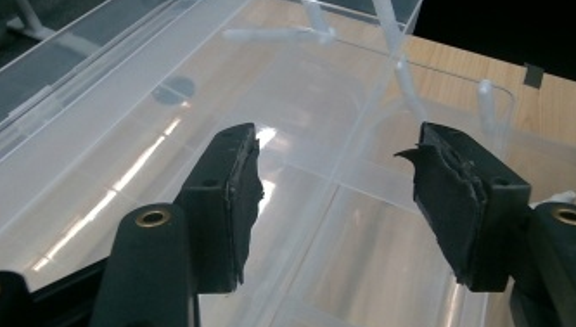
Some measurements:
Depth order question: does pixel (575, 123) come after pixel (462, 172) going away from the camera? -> yep
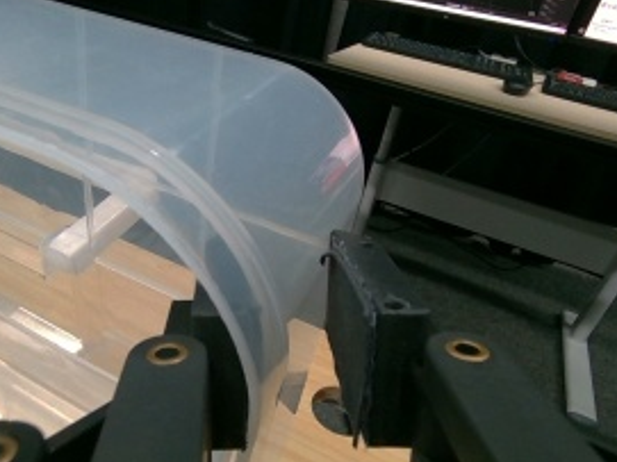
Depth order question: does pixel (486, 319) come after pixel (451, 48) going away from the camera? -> yep
